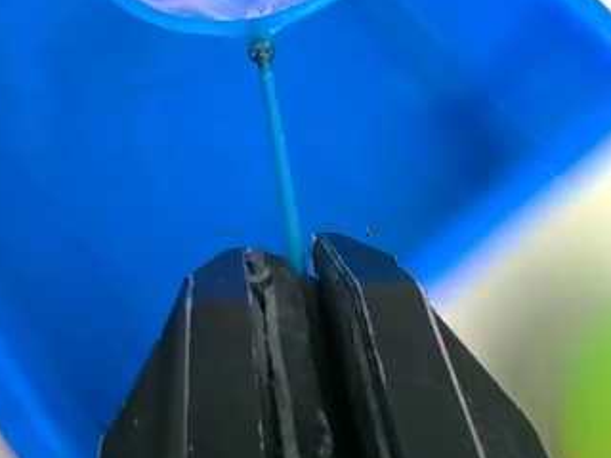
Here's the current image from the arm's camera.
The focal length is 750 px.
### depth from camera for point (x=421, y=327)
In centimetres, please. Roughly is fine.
7 centimetres

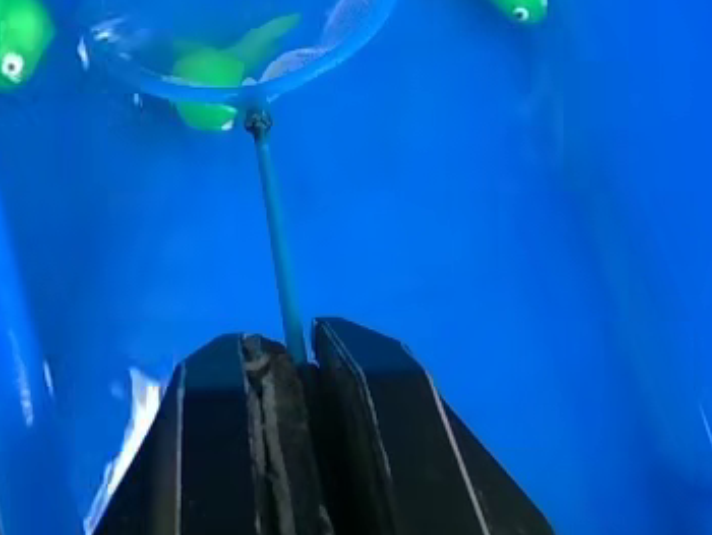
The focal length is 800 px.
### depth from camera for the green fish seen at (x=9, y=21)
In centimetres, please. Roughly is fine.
15 centimetres

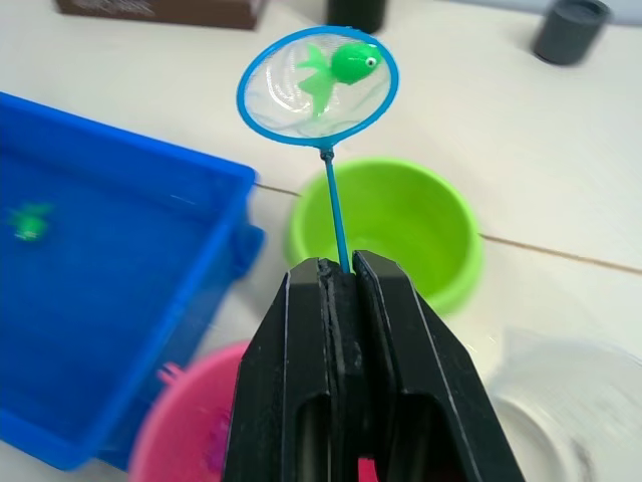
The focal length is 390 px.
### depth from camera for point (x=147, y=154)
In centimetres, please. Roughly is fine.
27 centimetres

